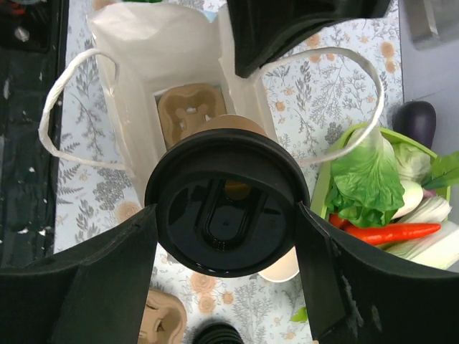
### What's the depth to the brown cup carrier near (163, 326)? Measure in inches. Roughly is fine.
17 inches

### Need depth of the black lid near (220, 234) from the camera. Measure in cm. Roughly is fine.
15 centimeters

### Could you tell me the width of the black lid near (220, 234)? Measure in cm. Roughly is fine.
8 centimeters

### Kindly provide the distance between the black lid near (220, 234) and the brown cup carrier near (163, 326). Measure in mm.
363 millimeters

